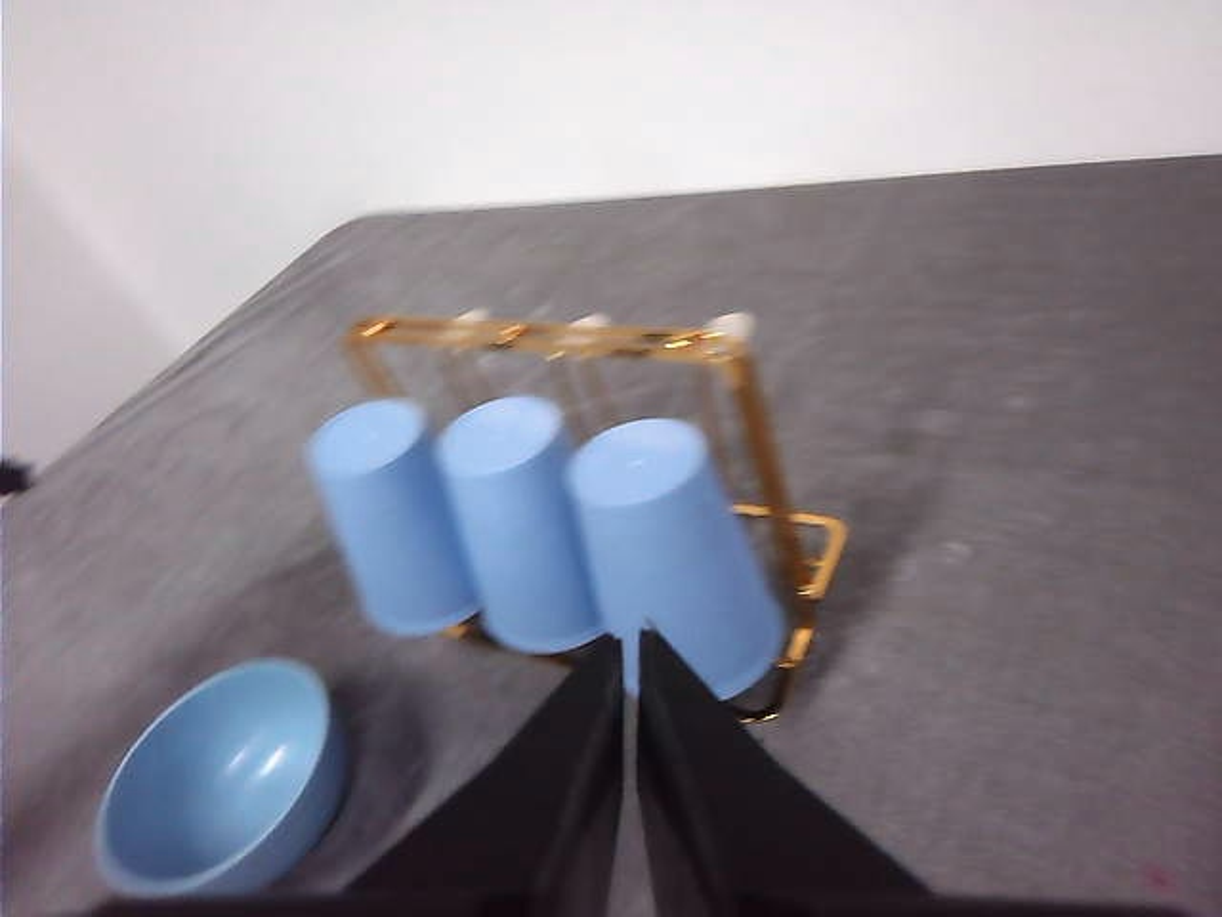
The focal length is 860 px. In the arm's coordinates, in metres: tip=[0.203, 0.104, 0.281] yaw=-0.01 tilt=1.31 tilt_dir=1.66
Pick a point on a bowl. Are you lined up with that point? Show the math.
Bowl: pixel (220, 774)
Going straight down, the gripper lands: below the picture
Gap right in the picture ≈ -0.311 m
Gap up in the picture ≈ 0.185 m
Picture right, in the arm's axes = (cos(yaw), sin(yaw)) = (cos(-0.01), sin(-0.01)) = (1.000, -0.010)
Picture up, in the arm's axes = (-sin(yaw), cos(yaw)) = (0.010, 1.000)
Move = gap right × picture right + gap up × picture up = -0.311 × (1.000, -0.010) + 0.185 × (0.010, 1.000) = (-0.309, 0.188) m
Target = tip + move = (0.203, 0.104) + (-0.309, 0.188) = (-0.106, 0.292) m
Length of the move = √((-0.309)² + 0.188²) = 0.362 m
Lined up (within 0.02 m)? 0.362 ≥ 0.02, so no
